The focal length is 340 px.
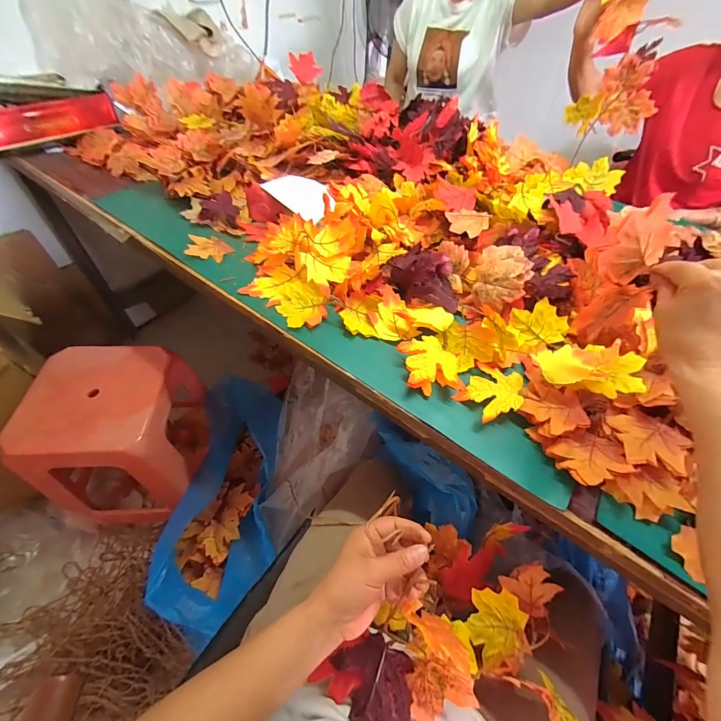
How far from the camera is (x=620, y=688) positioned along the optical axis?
0.71 metres

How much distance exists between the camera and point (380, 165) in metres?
0.76

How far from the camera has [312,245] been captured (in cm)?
56.8

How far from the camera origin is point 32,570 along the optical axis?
855mm

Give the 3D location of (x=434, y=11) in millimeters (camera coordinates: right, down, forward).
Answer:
(257, -1208, 1162)

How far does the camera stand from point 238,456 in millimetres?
953

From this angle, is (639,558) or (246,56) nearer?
(639,558)

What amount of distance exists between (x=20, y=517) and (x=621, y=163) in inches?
87.62

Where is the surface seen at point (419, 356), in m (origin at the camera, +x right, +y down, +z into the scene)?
(0.086, -0.006, 0.491)

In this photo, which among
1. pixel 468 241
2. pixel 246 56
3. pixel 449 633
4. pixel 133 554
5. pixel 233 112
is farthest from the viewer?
pixel 246 56

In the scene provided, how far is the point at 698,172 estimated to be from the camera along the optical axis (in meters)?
0.96

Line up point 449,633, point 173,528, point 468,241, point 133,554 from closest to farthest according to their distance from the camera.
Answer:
1. point 449,633
2. point 468,241
3. point 173,528
4. point 133,554

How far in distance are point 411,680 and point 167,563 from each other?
0.56 m

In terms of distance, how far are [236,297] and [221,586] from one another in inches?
25.87

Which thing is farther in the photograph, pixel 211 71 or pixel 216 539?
pixel 211 71

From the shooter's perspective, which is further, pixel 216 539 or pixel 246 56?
pixel 246 56

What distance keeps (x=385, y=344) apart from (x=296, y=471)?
16.45 inches

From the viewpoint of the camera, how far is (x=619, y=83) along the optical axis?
0.79 meters

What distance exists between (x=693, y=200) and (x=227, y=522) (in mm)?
1625

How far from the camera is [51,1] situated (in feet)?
2.60

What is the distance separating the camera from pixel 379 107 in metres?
0.92

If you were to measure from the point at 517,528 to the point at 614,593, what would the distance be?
0.54m

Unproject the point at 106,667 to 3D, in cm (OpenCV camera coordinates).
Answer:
(-56.0, 67.7, 74.1)
